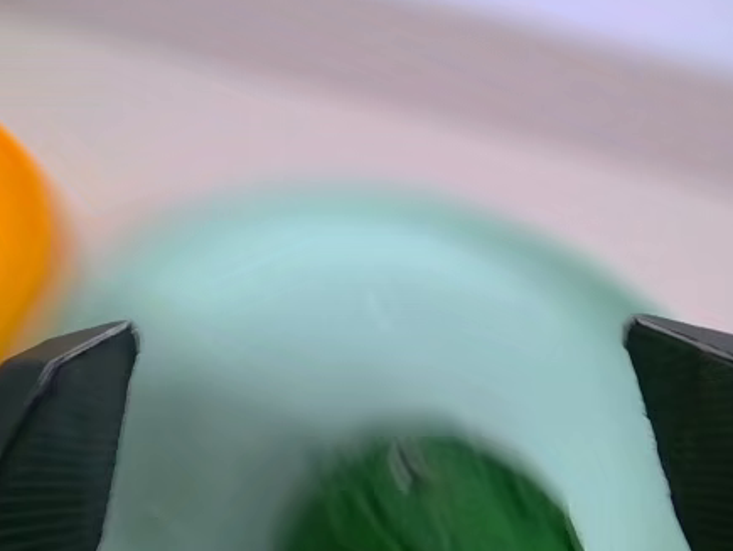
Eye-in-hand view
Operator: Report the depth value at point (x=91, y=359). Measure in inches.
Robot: It's roughly 3.1 inches from the lens.
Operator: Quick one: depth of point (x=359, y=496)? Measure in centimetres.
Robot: 11.7 centimetres.
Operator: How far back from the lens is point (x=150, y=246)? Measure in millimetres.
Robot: I'd say 200 millimetres.
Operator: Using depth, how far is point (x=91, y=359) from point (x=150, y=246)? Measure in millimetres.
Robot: Straight line: 127 millimetres.
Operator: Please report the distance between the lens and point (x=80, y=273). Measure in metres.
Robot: Point (x=80, y=273) sits about 0.197 metres away.
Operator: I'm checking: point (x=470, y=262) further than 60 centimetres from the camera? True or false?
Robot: false
